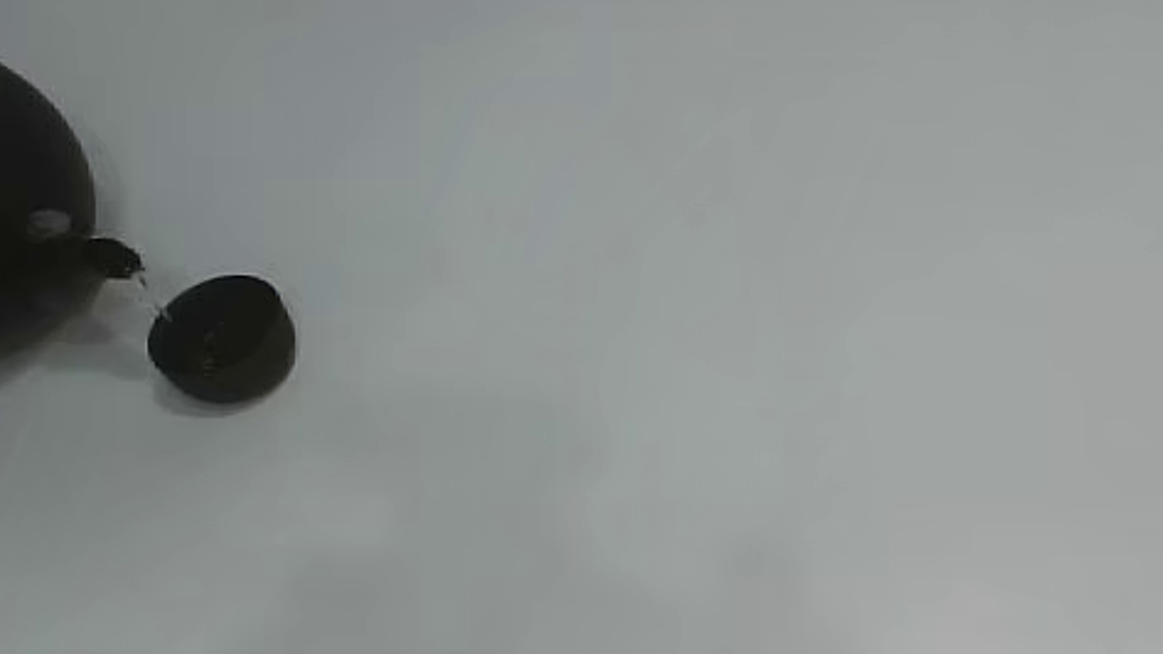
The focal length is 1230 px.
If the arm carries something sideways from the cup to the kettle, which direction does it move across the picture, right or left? Left.
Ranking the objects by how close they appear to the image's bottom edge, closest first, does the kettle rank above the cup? No.
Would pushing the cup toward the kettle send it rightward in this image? No.
